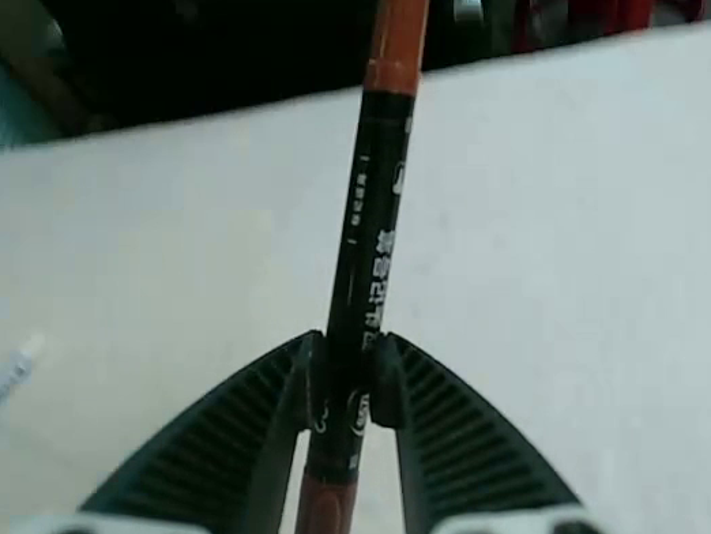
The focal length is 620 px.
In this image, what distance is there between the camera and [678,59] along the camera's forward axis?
1.235 feet

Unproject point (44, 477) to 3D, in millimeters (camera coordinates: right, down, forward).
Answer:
(-156, 105, 314)

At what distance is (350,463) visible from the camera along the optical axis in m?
0.131

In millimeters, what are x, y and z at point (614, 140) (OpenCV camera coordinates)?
(149, -72, 355)

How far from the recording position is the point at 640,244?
31.8cm

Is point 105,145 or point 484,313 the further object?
point 105,145

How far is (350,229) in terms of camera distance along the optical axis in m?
0.126

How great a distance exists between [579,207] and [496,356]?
98 mm

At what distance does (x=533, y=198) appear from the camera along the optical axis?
0.346 m

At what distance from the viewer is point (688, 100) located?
35.9 cm

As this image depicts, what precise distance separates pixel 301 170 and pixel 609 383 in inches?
8.48

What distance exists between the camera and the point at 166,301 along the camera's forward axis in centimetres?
36.3

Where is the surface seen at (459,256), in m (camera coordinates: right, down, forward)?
(0.057, -0.006, 0.335)

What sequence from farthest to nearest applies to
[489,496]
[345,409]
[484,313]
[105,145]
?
[105,145], [484,313], [345,409], [489,496]

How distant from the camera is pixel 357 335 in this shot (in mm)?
127

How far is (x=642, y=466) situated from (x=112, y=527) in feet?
0.810

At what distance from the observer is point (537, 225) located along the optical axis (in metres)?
0.336

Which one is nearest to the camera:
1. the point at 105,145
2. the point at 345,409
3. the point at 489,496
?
the point at 489,496

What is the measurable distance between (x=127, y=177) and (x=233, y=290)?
5.14 inches

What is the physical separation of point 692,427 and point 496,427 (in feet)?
0.698

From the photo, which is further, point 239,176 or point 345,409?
point 239,176

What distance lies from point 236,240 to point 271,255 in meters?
0.028
